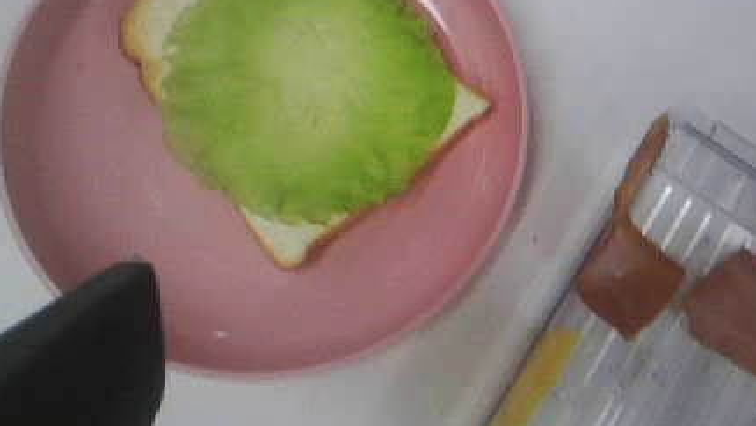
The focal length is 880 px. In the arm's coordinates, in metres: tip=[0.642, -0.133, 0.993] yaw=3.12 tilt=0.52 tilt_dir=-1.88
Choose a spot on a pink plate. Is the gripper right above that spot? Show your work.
Pink plate: pixel (95, 187)
Spot straight below the gripper: (387, 256)
Gap right in the picture ~ -0.115 m
Gap up in the picture ~ 0.029 m
Picture right, in the arm's axes = (cos(yaw), sin(yaw)) = (cos(3.12), sin(3.12)) = (-1.000, 0.022)
Picture up, in the arm's axes = (-sin(yaw), cos(yaw)) = (-0.022, -1.000)
Move = gap right * picture right + gap up * picture up = -0.115 * (-1.000, 0.022) + 0.029 * (-0.022, -1.000) = (0.114, -0.032) m
Target = tip + move = (0.642, -0.133) + (0.114, -0.032) = (0.756, -0.165) m
Distance to move = sqrt(0.114**2 + (-0.032)**2) = 0.118 m
Lined up (within 0.02 m)? 0.118 >= 0.02, so no
